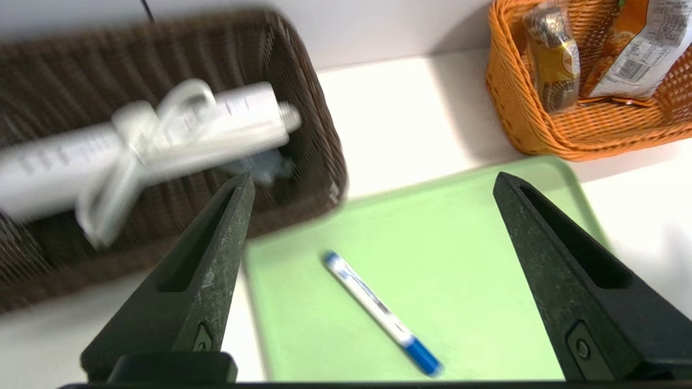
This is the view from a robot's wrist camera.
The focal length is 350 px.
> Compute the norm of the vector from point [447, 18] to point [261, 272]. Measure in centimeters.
about 33.6 centimeters
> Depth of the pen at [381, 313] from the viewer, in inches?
about 13.1 inches
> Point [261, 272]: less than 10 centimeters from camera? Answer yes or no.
no
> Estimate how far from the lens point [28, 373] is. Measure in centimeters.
about 28.3 centimeters
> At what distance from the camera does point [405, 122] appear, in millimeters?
about 416 millimeters
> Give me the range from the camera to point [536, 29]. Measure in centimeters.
about 39.5 centimeters
